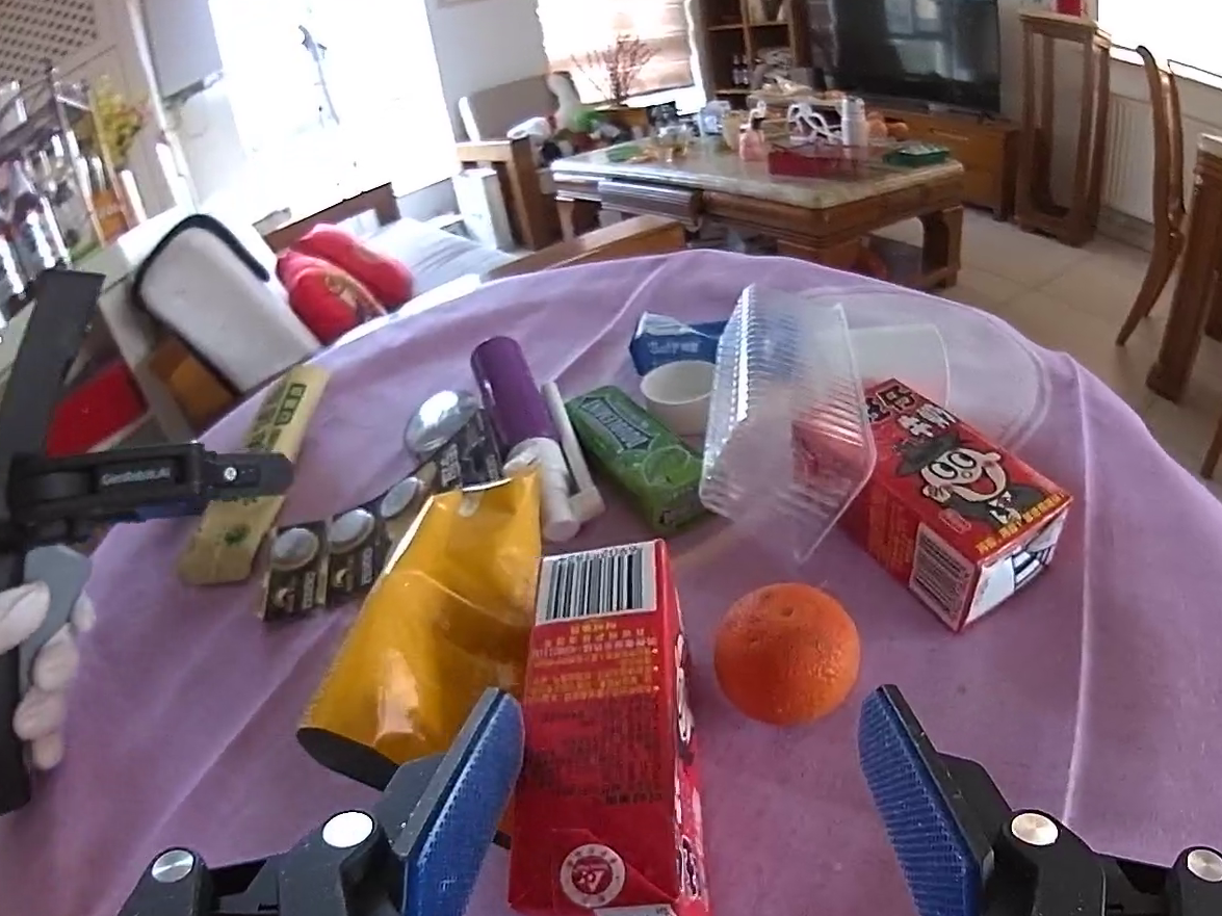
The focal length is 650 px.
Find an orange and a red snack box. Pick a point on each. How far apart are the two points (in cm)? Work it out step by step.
Orange: pixel (785, 647), depth ≈ 15.0 cm
Red snack box: pixel (959, 520), depth ≈ 16.9 cm
Difference across the image ≈ 6.2 cm
Depth difference = 16.9 - 15.0 = 1.9 cm
Straight-line distance = √(difference across the image² + depth difference²) = √(6.2² + 1.9²) = 6.5 cm
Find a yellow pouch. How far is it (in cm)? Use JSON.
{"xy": [439, 632], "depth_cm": 14.0}
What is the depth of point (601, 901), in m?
0.093
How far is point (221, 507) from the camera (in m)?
0.242
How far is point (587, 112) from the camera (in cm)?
264.4
